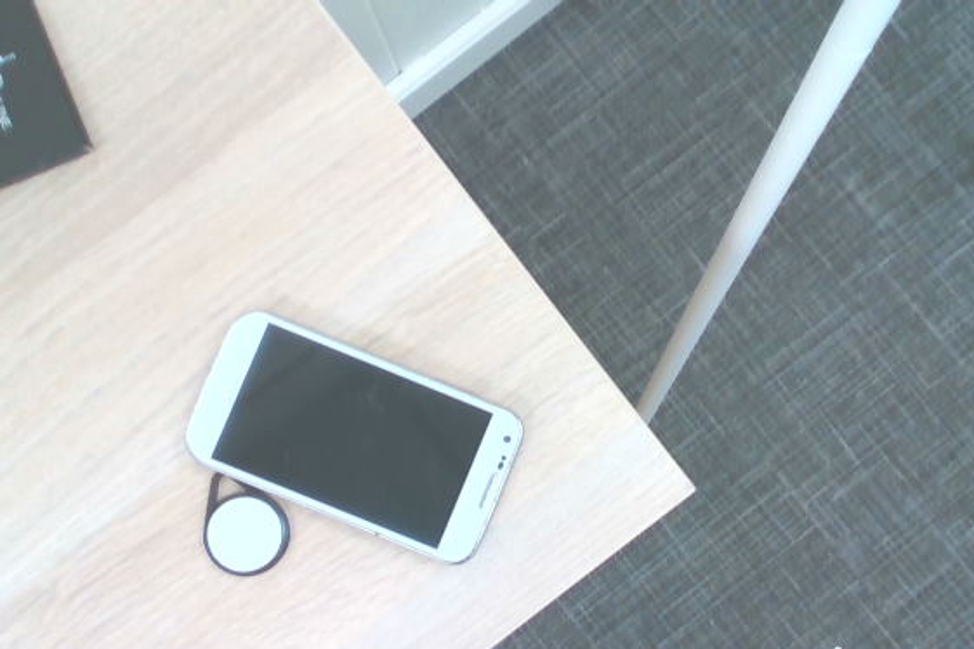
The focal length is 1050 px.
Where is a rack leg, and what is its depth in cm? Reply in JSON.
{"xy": [764, 209], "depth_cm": 56.5}
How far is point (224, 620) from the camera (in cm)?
44.5
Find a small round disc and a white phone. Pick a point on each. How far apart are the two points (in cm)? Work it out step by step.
Small round disc: at (243, 537), depth ≈ 44.2 cm
White phone: at (355, 438), depth ≈ 44.2 cm
Offset in the image plane ≈ 6.2 cm
Depth offset = 44.2 - 44.2 = 0.0 cm
Distance = √(offset in the image plane² + depth offset²) = √(6.2² + 0.0²) = 6.2 cm
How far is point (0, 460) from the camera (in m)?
0.450
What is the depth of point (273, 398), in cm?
44.2
